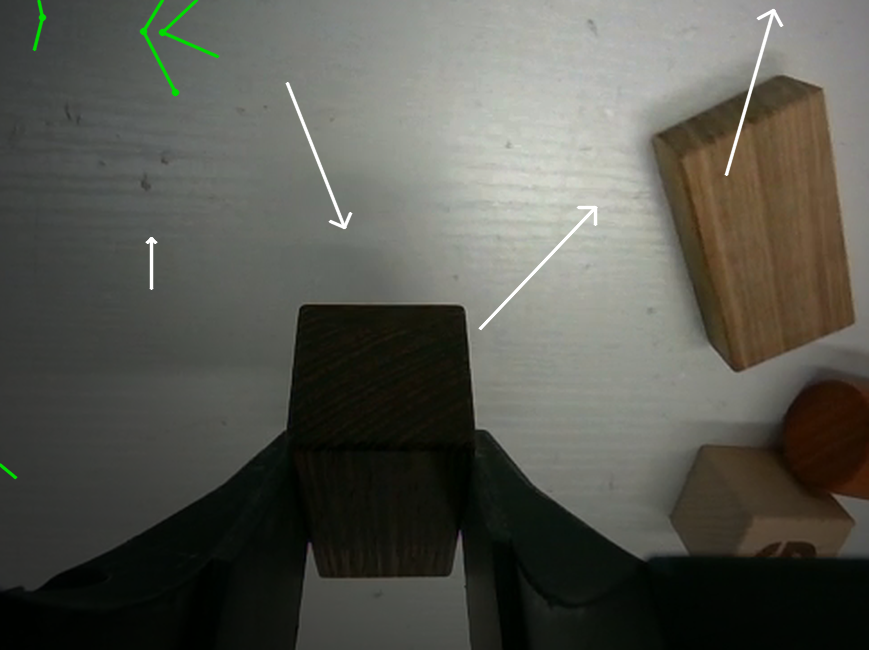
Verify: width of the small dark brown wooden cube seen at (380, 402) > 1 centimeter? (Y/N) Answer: Y
